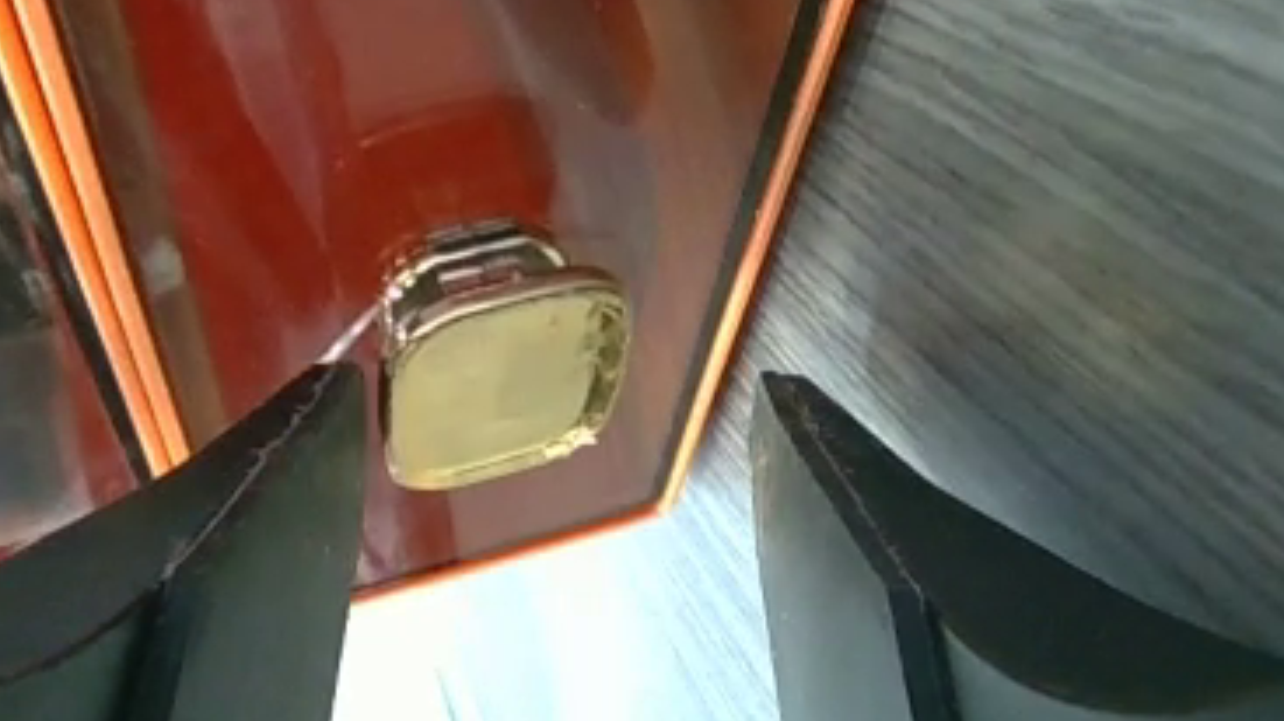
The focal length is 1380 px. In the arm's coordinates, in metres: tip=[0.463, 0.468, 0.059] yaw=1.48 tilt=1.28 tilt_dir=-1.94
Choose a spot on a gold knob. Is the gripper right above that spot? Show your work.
Gold knob: pixel (502, 369)
Where the gripper would land: (553, 387)
Error right in the picture ~ 0.003 m
Error up in the picture ~ 0.007 m
Picture right, in the arm's axes = (cos(yaw), sin(yaw)) = (cos(1.48), sin(1.48)) = (0.091, 0.996)
Picture up, in the arm's axes = (-sin(yaw), cos(yaw)) = (-0.996, 0.091)
Move = error right * picture right + error up * picture up = 0.003 * (0.091, 0.996) + 0.007 * (-0.996, 0.091) = (-0.007, 0.004) m
New position = tip + move = (0.463, 0.468) + (-0.007, 0.004) = (0.456, 0.472) m
Distance to move = sqrt((-0.007)**2 + 0.004**2) = 0.008 m
Lined up (within 0.02 m)? 0.008 < 0.02, so yes
